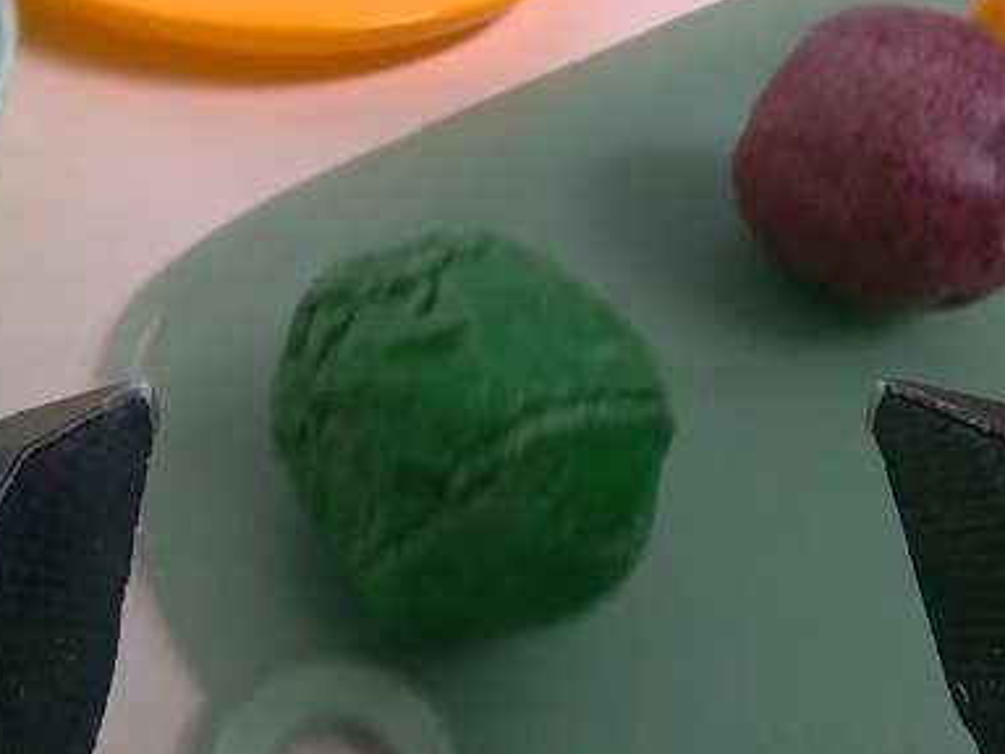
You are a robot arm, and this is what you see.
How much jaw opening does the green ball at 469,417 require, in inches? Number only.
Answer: 2.1
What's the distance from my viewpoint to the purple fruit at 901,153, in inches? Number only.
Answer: 7.2
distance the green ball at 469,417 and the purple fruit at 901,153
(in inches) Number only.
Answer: 4.1
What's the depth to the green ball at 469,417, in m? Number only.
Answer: 0.129
